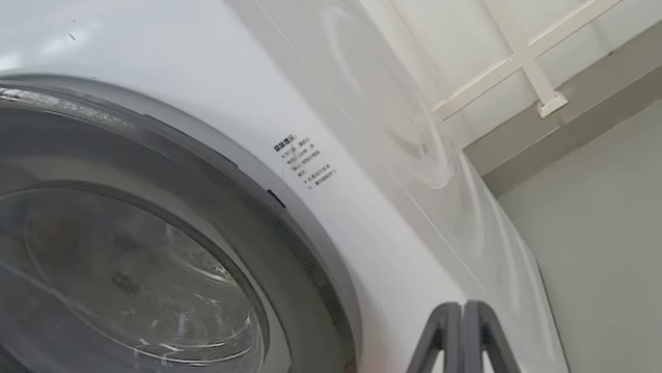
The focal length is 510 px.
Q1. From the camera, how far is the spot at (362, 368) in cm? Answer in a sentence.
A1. The spot at (362, 368) sits 50.2 cm from the camera.

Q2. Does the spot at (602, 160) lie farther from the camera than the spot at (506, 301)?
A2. yes

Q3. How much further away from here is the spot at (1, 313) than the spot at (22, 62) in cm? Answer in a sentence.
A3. The additional distance from the camera to the spot at (1, 313), beyond the spot at (22, 62), is 14.4 cm.

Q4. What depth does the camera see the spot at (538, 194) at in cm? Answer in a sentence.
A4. The spot at (538, 194) sits 100.2 cm from the camera.

